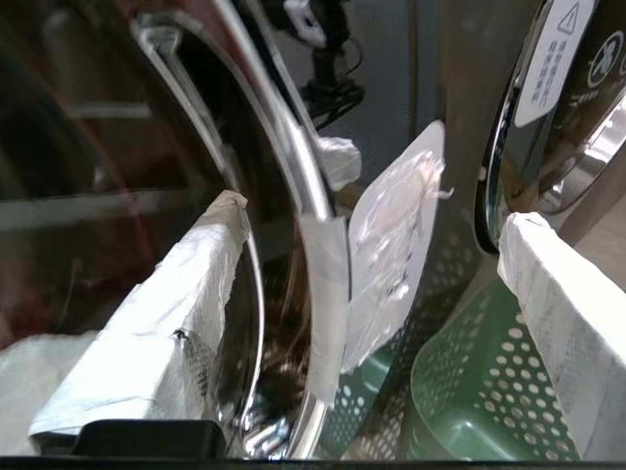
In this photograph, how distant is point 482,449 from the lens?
0.65 meters

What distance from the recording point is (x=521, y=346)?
0.54m

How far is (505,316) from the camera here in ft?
1.78

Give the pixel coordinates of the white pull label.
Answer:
(393, 235)

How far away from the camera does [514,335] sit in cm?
54.4
